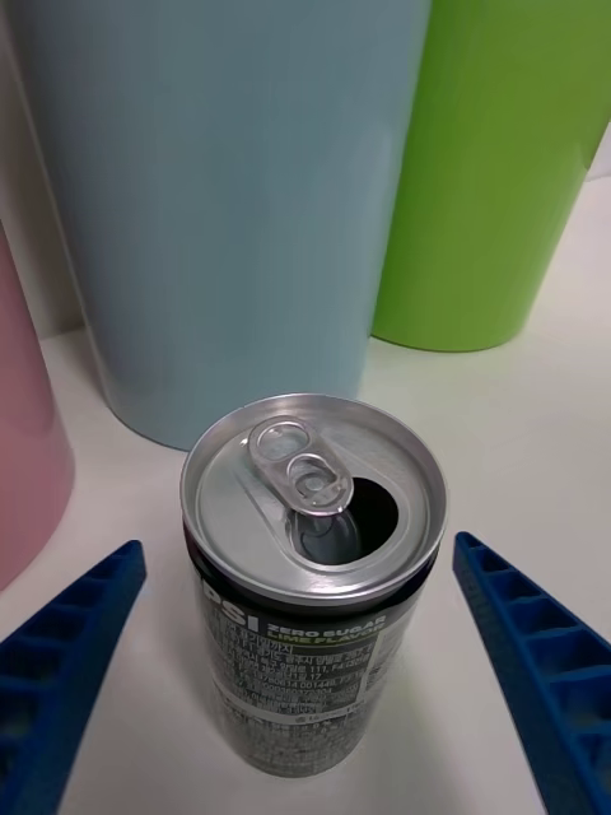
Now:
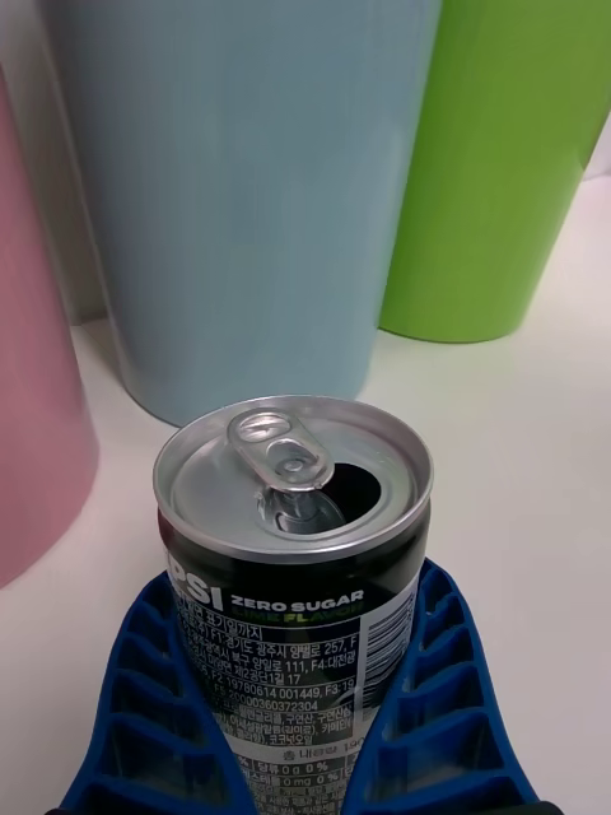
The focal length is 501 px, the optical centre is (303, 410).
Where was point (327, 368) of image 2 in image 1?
[317, 380]
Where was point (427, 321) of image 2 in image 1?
[423, 329]
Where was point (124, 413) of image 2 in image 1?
[105, 426]
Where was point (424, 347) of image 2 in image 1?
[421, 355]
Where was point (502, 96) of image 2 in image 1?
[500, 94]
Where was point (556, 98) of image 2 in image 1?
[558, 97]
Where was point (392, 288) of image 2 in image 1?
[387, 295]
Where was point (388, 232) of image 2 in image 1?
[380, 237]
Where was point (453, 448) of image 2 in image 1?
[450, 464]
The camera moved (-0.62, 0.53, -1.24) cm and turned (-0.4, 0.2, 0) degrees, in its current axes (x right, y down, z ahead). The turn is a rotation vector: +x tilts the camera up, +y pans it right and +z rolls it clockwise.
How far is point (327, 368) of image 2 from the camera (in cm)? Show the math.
Same point in image 1: (317, 380)
Lens distortion: small
With the camera's turn undone = (317, 380) rotated by (0.4, -0.2, 0) degrees = (315, 376)
Disparity in x = 315 - 327 = -12 px
Pixels from centre = 315 - 303 = 12 px
Depth = (focal length × move right - pixels from centre × move ahead) / disparity = (501 × (-0.62) - 12 × (-1.24)) / (-12) = (-310.62 - (-14.88)) / (-12) = -295.74 / (-12) = 24.6 cm
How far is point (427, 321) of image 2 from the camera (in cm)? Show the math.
Same point in image 1: (423, 329)
Lens distortion: small
With the camera's turn undone = (423, 329) rotated by (0.4, -0.2, 0) degrees = (421, 325)
Disparity in x = 421 - 427 = -6 px, too small to triangulate
Depth by eye ≈ 32.9 cm
